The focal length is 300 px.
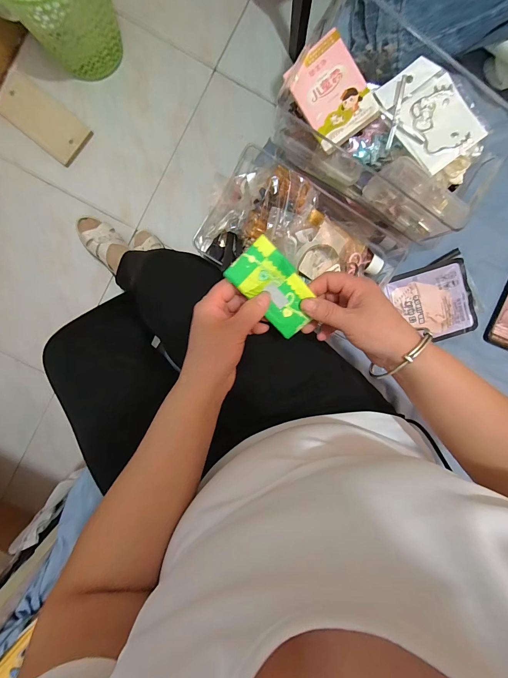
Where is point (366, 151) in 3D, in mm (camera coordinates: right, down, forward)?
(134, -222, 361)

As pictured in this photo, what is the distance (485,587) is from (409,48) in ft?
1.983

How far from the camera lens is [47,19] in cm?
66.2

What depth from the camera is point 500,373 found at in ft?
1.673

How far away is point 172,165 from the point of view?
0.889 m

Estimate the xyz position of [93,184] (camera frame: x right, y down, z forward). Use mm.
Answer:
(-469, -452, 891)

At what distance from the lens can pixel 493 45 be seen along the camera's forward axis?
1.379 ft

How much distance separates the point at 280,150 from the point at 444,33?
28.6 cm

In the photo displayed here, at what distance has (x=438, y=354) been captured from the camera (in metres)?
0.276

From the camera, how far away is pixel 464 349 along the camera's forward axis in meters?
0.510

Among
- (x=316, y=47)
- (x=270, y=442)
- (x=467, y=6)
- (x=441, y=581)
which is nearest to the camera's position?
(x=441, y=581)

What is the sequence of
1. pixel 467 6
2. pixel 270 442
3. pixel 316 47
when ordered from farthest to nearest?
pixel 467 6 → pixel 316 47 → pixel 270 442

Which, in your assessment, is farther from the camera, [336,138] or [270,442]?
[336,138]

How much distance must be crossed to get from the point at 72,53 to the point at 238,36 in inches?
17.88

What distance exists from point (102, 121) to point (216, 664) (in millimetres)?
1136

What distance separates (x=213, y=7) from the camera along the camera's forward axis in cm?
87.9

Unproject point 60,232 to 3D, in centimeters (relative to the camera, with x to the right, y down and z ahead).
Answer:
(-56.4, -30.9, 88.7)

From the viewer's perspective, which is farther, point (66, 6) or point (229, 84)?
point (229, 84)

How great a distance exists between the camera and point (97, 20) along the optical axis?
729 mm

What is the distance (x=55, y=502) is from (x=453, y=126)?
81.0cm

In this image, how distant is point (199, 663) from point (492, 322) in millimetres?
577

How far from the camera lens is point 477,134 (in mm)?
324

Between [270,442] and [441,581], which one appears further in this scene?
[270,442]
